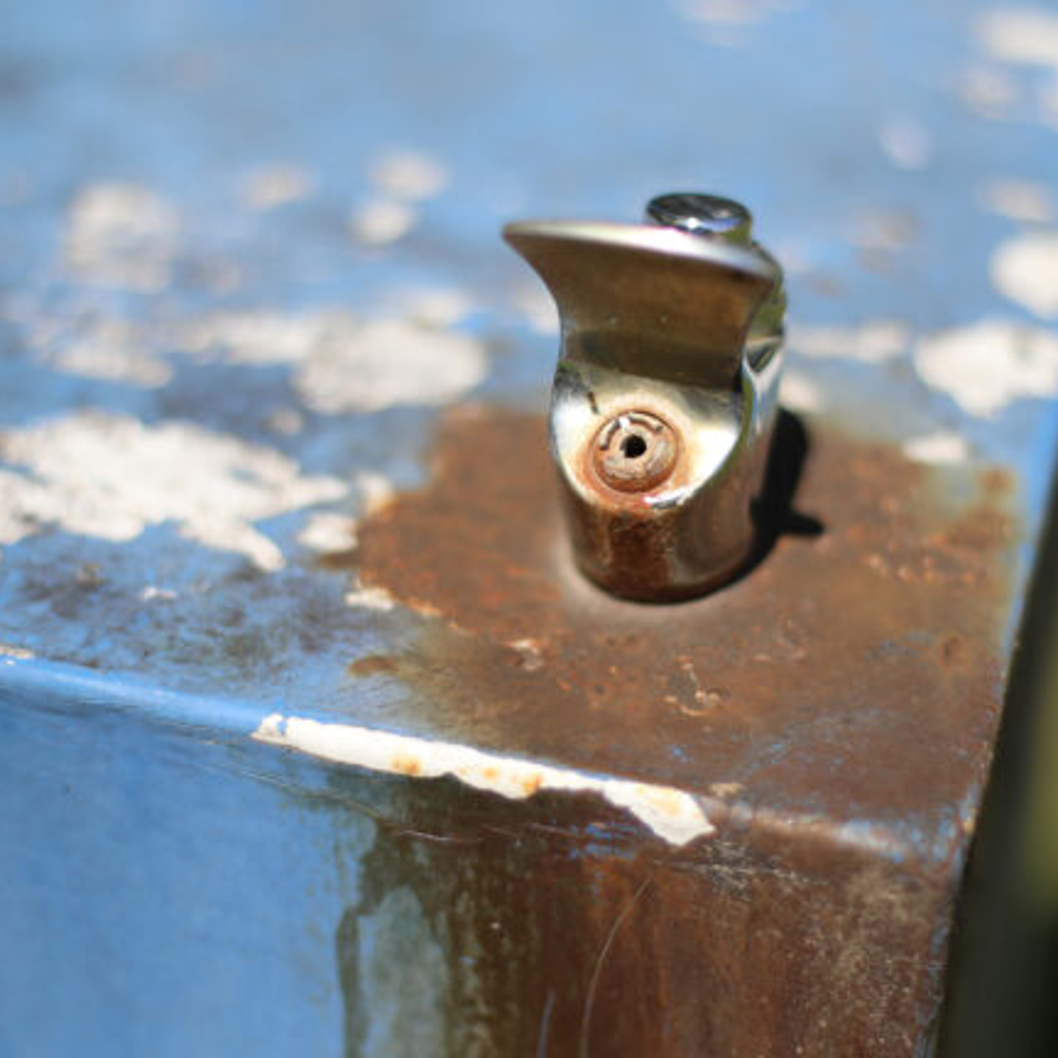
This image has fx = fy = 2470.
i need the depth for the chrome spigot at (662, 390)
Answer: 393 mm
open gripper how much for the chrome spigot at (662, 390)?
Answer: 35 mm
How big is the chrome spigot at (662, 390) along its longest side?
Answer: 63 mm
